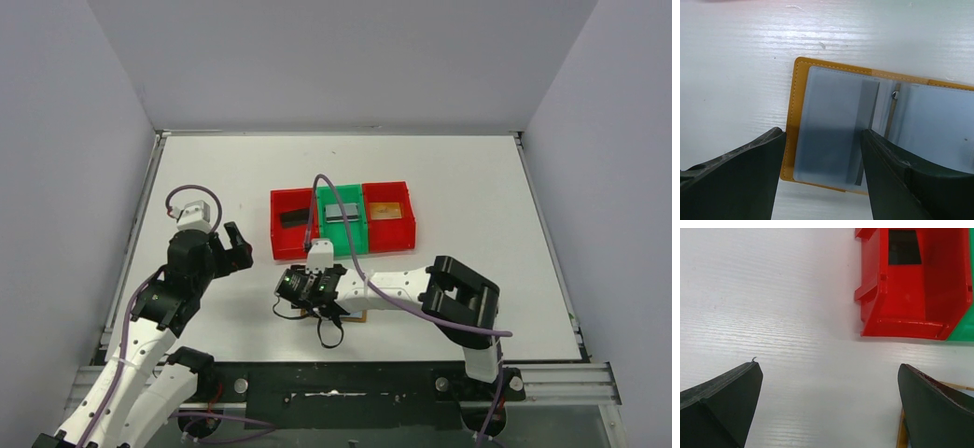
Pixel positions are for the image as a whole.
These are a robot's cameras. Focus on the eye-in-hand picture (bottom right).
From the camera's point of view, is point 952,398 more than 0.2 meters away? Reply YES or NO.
NO

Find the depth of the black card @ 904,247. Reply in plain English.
The z-distance from the camera to the black card @ 904,247 is 0.352 meters.

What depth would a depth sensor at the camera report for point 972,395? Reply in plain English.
From the lens, point 972,395 is about 0.355 meters away.

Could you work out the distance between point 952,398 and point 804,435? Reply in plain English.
Going straight from point 952,398 to point 804,435 covers 0.235 meters.

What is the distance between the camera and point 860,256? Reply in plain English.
From the viewpoint of this photo, point 860,256 is 0.335 meters away.

